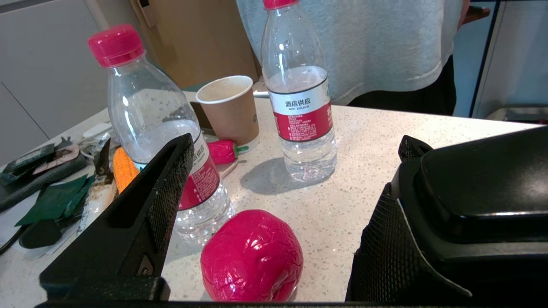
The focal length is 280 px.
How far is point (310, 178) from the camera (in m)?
0.332
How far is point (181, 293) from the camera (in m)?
0.254
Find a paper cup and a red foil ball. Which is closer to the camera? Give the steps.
Paper cup: pixel (230, 109), depth ≈ 35.9 cm
Red foil ball: pixel (251, 256), depth ≈ 19.4 cm
Comparison: 19.4 < 35.9
Closer: red foil ball
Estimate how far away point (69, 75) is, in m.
1.428
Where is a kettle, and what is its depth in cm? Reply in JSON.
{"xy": [483, 192], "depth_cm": 7.0}
